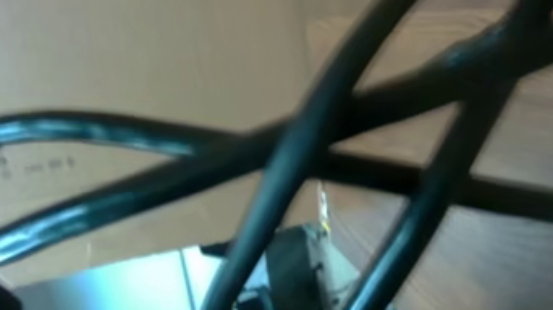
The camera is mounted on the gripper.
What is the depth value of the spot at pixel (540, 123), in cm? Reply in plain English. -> Close to 41.5 centimetres.
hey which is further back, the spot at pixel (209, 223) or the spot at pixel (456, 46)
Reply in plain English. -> The farther one is the spot at pixel (209, 223).
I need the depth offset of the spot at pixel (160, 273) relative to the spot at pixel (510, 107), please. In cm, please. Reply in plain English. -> Close to 335.6 centimetres.
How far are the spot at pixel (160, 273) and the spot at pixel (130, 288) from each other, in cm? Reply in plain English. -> About 23.6 centimetres.
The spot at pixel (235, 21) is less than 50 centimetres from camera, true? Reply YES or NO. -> NO.
